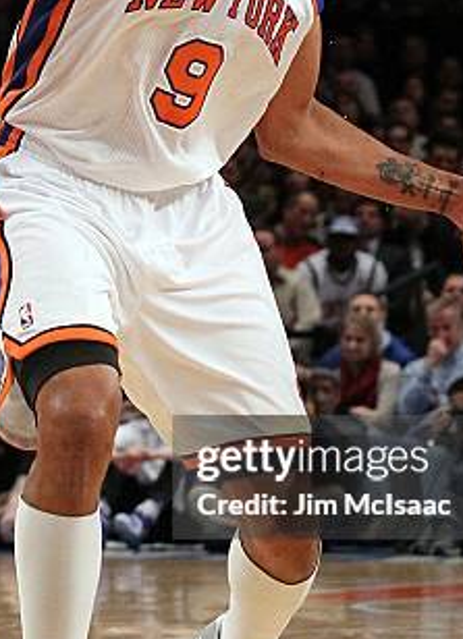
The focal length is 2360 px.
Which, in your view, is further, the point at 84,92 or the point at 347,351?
the point at 347,351

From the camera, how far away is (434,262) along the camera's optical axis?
1378 centimetres

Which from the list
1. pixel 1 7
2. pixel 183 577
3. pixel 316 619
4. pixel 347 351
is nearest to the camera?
pixel 316 619

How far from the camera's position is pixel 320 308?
1361cm

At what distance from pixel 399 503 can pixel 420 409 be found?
1.63 feet

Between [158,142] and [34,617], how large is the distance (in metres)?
1.06

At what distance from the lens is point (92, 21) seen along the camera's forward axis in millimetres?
4753

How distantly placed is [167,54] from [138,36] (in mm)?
80

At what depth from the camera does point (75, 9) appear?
476cm

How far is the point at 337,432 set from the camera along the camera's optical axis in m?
12.3

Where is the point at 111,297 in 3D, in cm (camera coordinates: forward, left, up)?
(457, 23, 4)

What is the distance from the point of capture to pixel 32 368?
4332mm

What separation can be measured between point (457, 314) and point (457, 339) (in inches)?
5.5

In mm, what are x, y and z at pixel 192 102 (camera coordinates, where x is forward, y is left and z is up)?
(4843, 81, 446)

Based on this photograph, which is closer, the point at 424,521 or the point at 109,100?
the point at 109,100

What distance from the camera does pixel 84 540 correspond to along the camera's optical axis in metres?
4.28

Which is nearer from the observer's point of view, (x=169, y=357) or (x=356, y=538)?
(x=169, y=357)

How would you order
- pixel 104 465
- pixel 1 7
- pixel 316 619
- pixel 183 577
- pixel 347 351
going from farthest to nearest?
pixel 1 7, pixel 347 351, pixel 183 577, pixel 316 619, pixel 104 465

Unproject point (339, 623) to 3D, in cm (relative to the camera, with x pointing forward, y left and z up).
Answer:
(846, -39, -109)

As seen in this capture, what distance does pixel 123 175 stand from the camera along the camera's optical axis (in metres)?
4.78

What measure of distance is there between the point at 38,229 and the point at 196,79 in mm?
549

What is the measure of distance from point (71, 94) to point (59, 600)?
109 cm

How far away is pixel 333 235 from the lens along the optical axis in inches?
536
